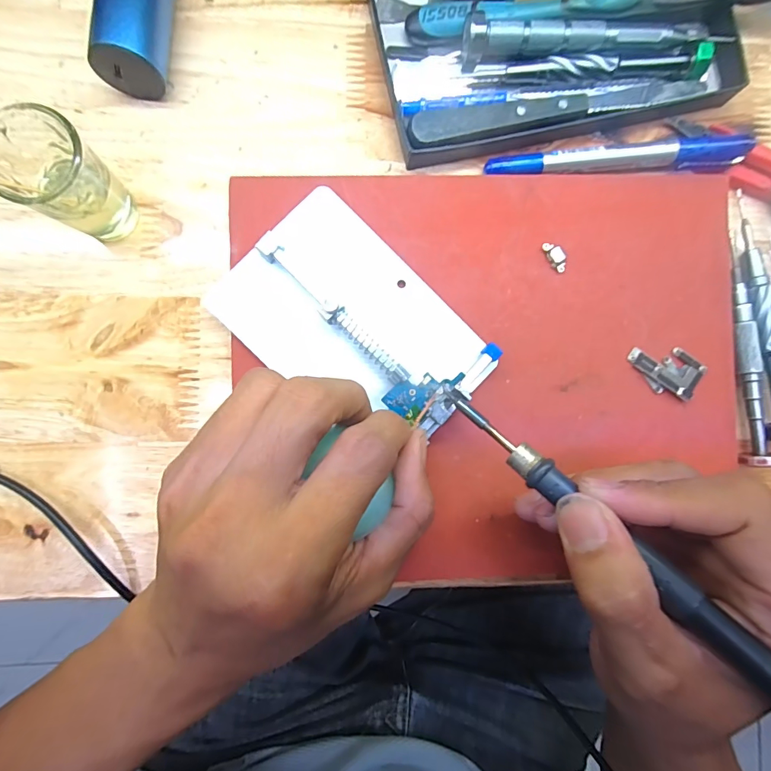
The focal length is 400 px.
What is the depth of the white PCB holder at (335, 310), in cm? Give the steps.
Edges: (283, 219), (469, 397)
Physical size parallel to the image plane: about 11.9 cm
Size in the image = sqrt((469 - 283)^2 + (397 - 219)^2) = 257 px
Distance from the camera = focal length * physical size / size in the image = 400 * 11.9 / 257 = 18.5 cm
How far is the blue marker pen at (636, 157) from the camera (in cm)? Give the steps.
Edges: (491, 159), (749, 154)
Physical size parallel to the image plane: about 12.6 cm
Size in the image = sqrt((749 - 491)^2 + (159 - 154)^2) = 258 px
Distance from the camera = focal length * physical size / size in the image = 400 * 12.6 / 258 = 19.5 cm
